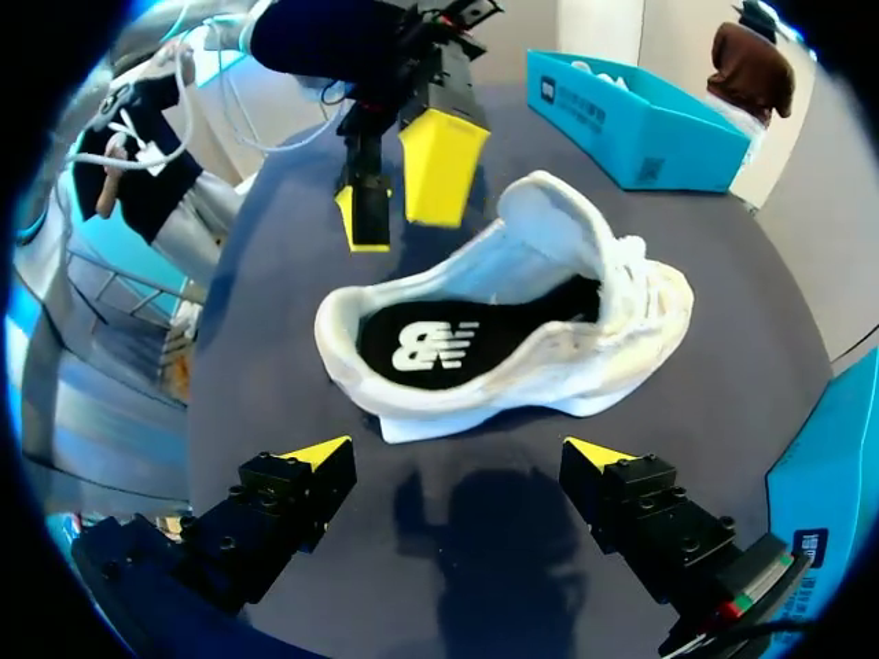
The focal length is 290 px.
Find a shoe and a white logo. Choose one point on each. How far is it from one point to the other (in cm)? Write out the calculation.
Shoe: at (551, 312), depth ≈ 19.4 cm
White logo: at (426, 342), depth ≈ 18.0 cm
Offset across the image ≈ 8.7 cm
Depth offset = 19.4 - 18.0 = 1.4 cm
Total distance = √(offset across the image² + depth offset²) = √(8.7² + 1.4²) = 8.8 cm
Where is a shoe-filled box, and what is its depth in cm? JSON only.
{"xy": [648, 133], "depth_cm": 23.1}
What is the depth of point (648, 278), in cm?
15.9
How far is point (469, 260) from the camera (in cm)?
16.8
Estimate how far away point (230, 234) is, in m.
0.387
